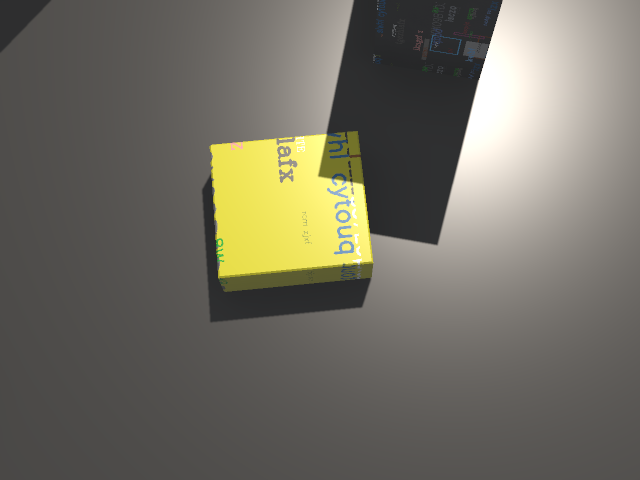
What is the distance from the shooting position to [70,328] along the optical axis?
0.495 m

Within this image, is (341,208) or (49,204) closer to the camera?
(341,208)

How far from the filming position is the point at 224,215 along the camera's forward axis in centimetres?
48.4

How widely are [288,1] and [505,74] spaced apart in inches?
5.08

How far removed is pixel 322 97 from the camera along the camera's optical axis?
20.99 inches

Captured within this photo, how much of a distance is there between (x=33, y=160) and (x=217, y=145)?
10.6cm

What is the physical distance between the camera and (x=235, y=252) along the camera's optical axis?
0.478m

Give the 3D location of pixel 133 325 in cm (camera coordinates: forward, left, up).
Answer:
(49.5, 9.5, -4.4)

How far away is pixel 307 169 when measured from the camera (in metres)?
0.491

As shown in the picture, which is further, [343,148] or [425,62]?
[425,62]

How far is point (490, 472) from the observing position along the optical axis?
470mm

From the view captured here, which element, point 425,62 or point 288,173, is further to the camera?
point 425,62

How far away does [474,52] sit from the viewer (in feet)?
1.664

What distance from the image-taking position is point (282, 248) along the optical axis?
478 millimetres

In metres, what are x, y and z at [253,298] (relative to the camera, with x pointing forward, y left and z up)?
(0.499, 0.034, -0.030)

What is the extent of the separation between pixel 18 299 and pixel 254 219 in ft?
0.428

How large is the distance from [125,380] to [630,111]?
0.303m

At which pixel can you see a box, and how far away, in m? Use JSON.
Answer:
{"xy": [290, 211], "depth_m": 0.484}
